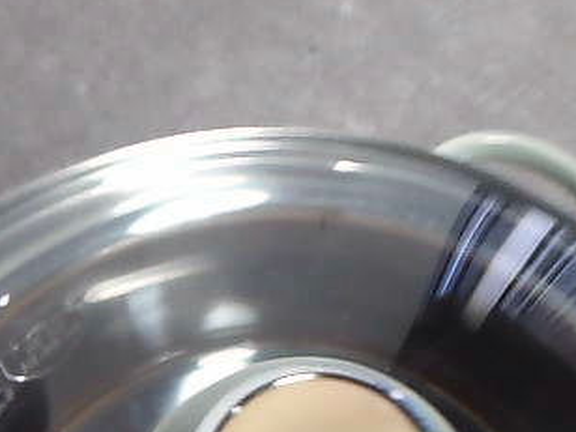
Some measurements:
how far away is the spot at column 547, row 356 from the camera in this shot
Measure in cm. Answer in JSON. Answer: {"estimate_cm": 23.9}
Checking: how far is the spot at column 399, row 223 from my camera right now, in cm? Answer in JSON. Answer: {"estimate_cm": 24.7}
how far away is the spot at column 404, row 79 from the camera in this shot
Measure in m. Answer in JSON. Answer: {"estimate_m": 0.462}
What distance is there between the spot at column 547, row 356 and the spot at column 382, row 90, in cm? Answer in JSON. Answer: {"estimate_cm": 24.4}
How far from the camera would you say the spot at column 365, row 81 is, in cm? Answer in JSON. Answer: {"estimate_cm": 46.0}
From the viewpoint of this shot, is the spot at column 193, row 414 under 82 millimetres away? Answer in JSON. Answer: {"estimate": false}
